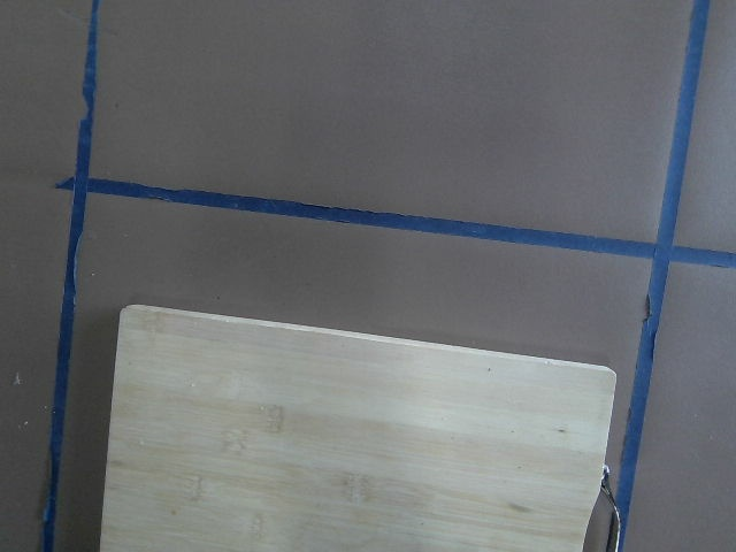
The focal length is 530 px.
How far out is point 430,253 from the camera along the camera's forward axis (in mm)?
362

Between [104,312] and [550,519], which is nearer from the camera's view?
[550,519]

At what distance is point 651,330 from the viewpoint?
1.160 feet

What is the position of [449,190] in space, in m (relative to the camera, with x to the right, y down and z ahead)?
(0.054, -0.057, 0.359)

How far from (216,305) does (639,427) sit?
30.1 cm

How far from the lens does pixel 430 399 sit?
352mm

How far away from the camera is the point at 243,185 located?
1.212 ft

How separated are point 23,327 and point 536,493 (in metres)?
0.378

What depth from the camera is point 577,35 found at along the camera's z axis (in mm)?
349

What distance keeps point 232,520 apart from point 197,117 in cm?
27.9

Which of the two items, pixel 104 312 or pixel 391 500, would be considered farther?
pixel 104 312

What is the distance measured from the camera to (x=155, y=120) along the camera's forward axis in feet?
1.221

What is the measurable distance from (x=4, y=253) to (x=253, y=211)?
18.7cm

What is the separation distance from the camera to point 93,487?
1.266 feet

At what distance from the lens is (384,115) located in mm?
360

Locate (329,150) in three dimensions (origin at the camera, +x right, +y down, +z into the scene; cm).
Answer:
(-2.7, -8.5, 36.4)

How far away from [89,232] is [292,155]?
0.514ft

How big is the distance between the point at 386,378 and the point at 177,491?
16.5cm

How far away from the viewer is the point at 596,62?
13.73 inches

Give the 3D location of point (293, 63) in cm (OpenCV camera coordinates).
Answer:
(-5.2, -14.4, 36.3)
